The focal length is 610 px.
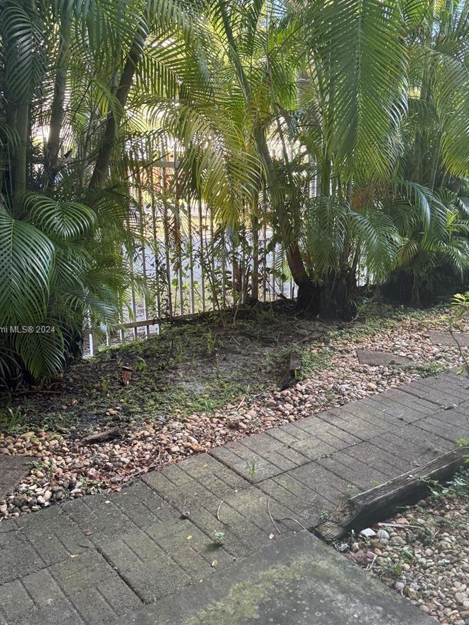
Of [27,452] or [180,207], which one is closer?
[27,452]

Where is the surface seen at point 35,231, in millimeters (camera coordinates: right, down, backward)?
(-803, -328, -2470)

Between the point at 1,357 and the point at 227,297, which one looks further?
the point at 227,297

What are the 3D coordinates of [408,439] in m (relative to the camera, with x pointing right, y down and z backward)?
(0.75, 0.55, -2.57)

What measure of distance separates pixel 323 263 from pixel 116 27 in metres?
2.20

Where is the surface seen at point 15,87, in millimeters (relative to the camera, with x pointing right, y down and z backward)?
(-936, -960, -2629)

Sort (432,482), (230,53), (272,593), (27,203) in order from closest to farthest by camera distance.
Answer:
(272,593) < (432,482) < (27,203) < (230,53)

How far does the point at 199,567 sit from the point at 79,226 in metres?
1.62

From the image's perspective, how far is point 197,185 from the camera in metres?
3.47

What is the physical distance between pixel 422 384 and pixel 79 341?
1899mm

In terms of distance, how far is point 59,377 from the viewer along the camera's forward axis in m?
3.14

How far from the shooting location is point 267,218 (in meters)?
4.23

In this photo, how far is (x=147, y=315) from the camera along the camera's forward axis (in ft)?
13.5

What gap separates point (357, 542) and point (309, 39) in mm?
2568

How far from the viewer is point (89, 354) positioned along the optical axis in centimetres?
364

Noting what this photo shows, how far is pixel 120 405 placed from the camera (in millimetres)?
2980

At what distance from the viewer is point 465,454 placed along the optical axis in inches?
92.5

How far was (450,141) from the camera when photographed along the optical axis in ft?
12.3

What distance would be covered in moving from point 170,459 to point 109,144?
1680 mm

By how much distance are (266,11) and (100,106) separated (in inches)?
54.1

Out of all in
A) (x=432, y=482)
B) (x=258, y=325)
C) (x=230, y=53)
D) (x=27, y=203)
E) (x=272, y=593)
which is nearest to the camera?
(x=272, y=593)

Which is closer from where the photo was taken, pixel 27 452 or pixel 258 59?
pixel 27 452

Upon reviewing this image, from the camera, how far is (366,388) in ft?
10.6
